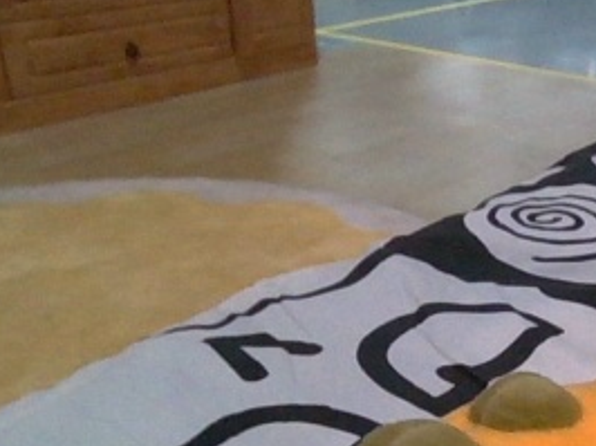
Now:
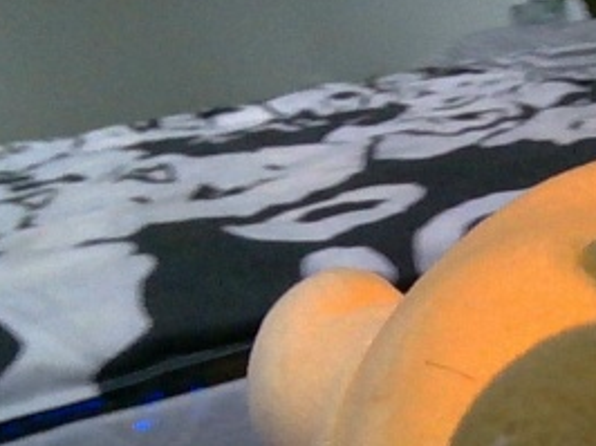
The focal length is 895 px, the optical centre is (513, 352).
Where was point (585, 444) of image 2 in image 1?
moved
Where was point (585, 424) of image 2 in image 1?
moved
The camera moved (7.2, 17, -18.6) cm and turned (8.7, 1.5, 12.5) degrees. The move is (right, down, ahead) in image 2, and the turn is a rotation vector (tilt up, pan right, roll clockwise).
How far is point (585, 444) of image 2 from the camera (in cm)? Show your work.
In image 1: it moved, so can't triangulate
Estimated depth ≈ 6.2 cm
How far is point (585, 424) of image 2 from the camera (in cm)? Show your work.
In image 1: it moved, so can't triangulate
Estimated depth ≈ 6.3 cm
